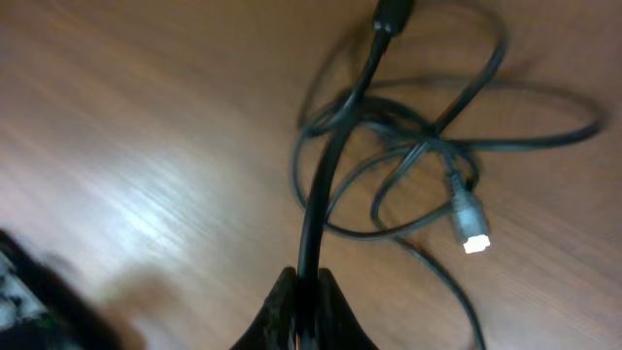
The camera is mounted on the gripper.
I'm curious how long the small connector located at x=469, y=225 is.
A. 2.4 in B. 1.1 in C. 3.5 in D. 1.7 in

A

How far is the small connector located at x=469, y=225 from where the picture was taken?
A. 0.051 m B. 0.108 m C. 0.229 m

C

